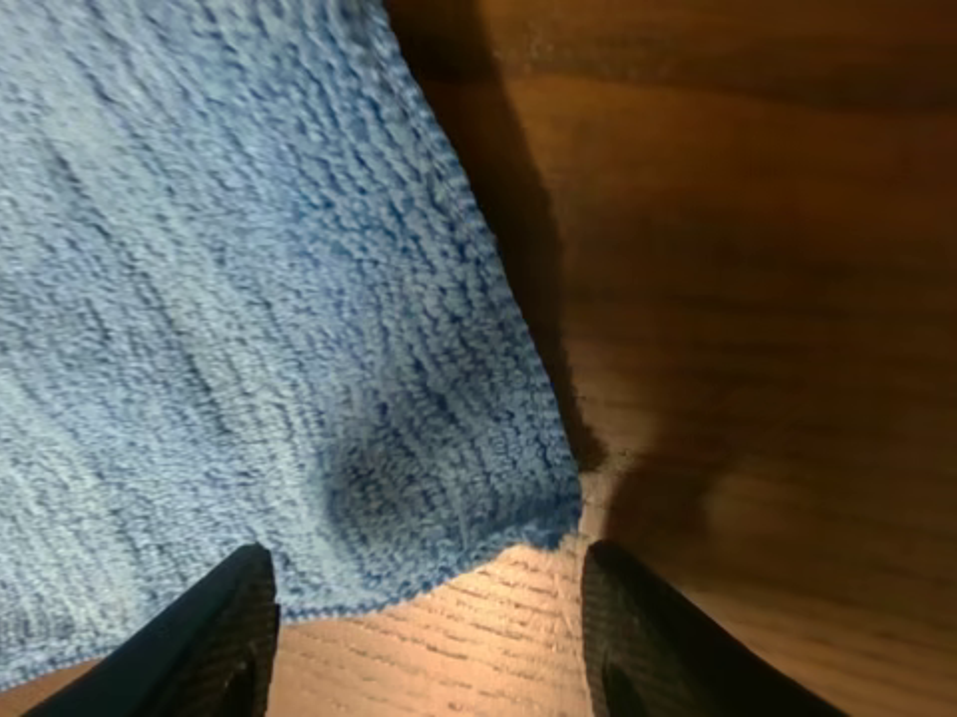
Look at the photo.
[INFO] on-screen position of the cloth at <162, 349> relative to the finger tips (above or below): Above.
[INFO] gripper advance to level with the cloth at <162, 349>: 32 millimeters.
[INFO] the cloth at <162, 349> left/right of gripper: Left.
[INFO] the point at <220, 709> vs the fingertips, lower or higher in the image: Lower.
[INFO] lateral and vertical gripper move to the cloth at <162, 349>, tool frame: Left by 46 millimeters, up by 25 millimeters.
